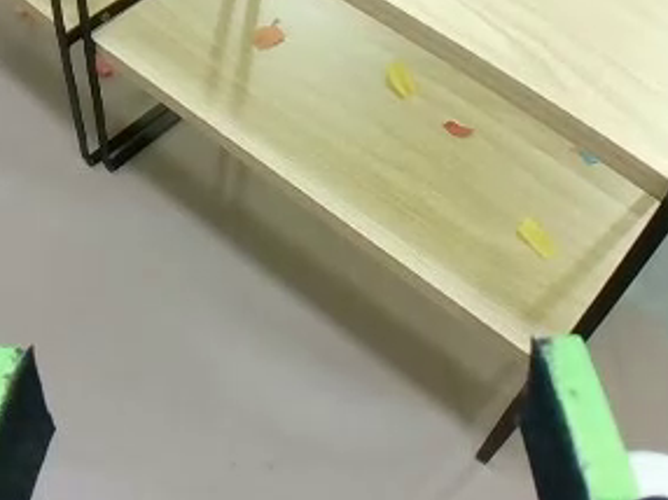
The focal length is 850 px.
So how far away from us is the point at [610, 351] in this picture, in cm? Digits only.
67.6
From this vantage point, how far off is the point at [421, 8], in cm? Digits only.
38.0
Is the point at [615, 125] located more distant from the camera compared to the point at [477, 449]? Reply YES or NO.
NO.
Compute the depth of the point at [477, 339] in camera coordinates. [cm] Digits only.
67.4
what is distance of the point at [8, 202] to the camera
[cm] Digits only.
69.1
